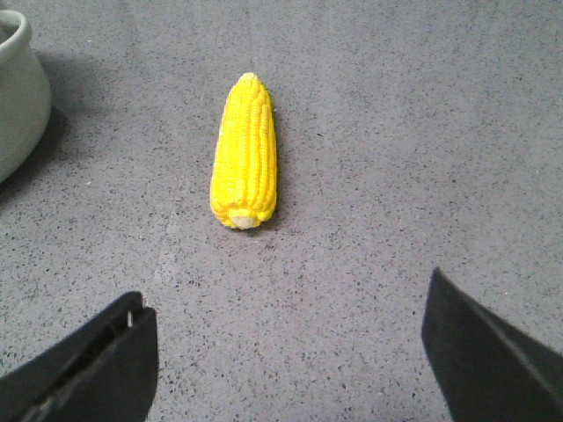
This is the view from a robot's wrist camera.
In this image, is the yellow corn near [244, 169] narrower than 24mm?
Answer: no
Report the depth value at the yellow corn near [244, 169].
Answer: 12.9in
